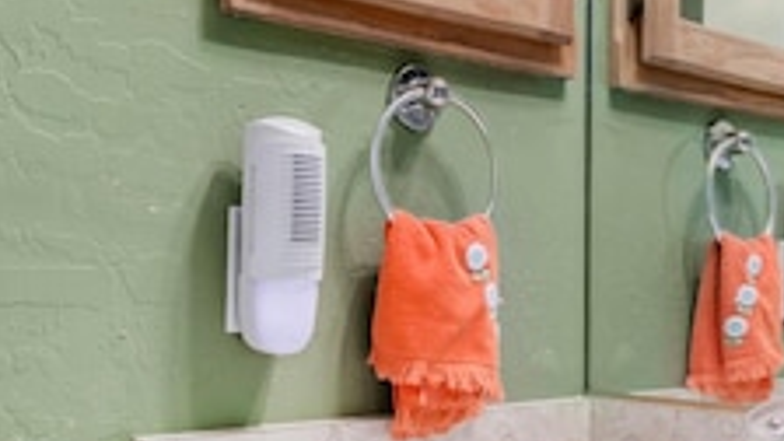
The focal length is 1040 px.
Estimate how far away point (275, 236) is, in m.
0.909
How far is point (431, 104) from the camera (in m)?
1.052
